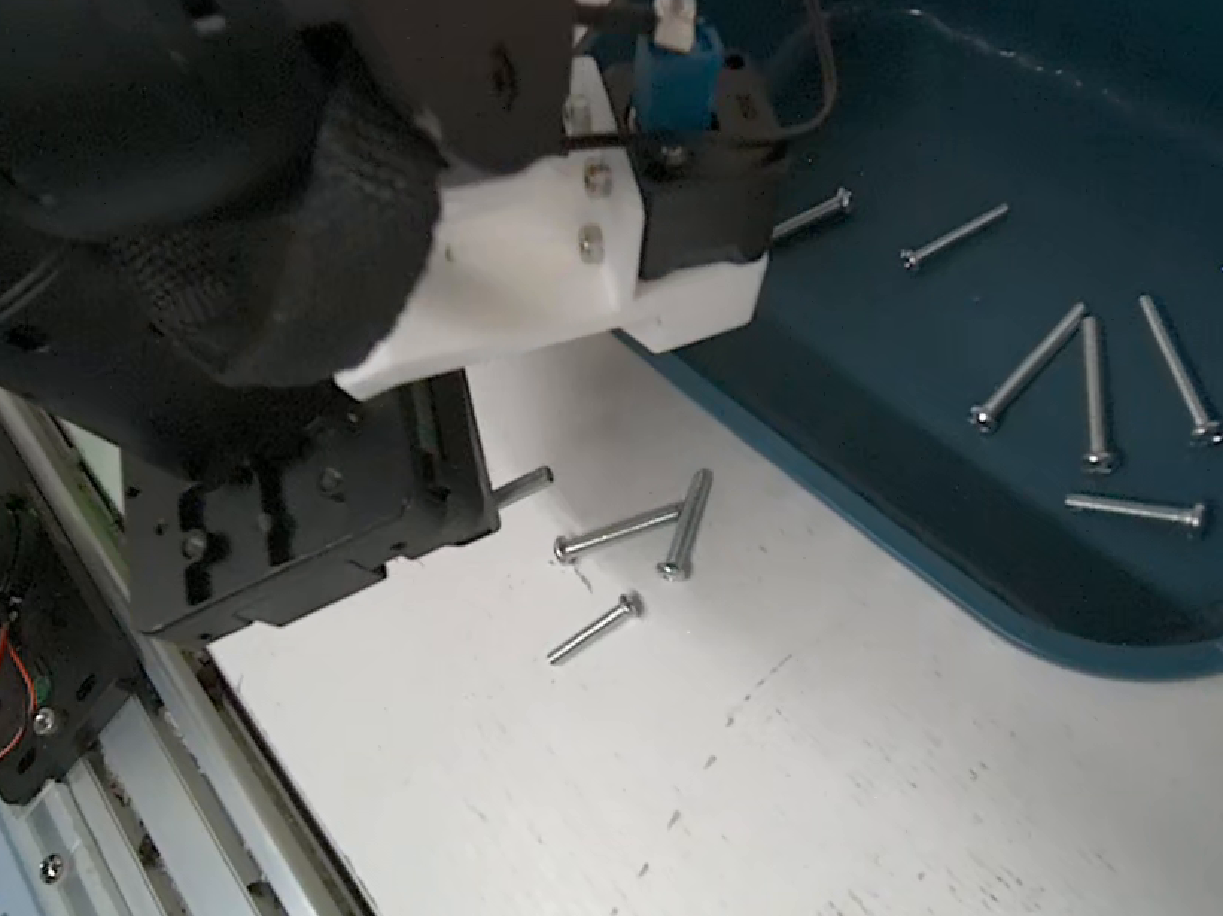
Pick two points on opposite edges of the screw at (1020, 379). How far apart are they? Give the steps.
Actual size: about 4.4 cm
Opposite edges: (975, 426), (1087, 311)
Size in pixels = sqrt((1087 - 975)^2 + (426 - 311)^2) = 161 px
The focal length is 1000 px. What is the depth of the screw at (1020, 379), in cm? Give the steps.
Distance = focal length * actual size / size in pixels = 1000 * 4.4 / 161 = 27.3 cm
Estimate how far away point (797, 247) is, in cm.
32.9
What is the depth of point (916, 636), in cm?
28.0
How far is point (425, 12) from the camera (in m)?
0.103
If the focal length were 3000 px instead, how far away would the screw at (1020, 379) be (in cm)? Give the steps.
Distance = focal length * actual size / size in pixels = 3000 * 4.4 / 161 = 82.0 cm
